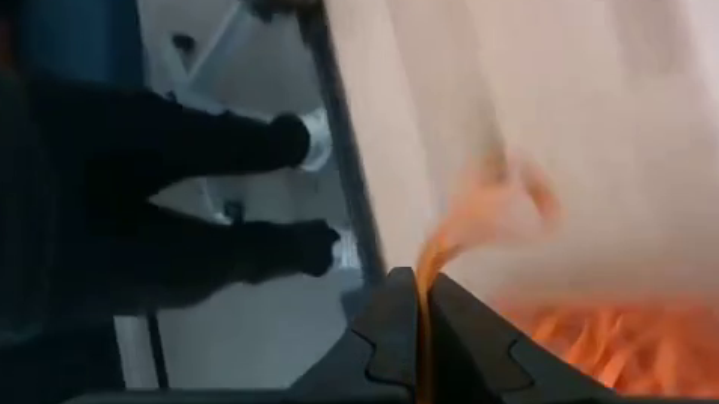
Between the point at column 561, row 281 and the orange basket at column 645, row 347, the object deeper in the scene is the point at column 561, row 281.
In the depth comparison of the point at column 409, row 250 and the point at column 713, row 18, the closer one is the point at column 713, row 18.
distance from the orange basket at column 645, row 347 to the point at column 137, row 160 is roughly 0.796 m
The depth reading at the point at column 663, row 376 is 0.203 m.
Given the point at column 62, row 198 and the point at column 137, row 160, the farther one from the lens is the point at column 137, row 160.
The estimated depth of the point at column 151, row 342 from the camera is 1.923 m.
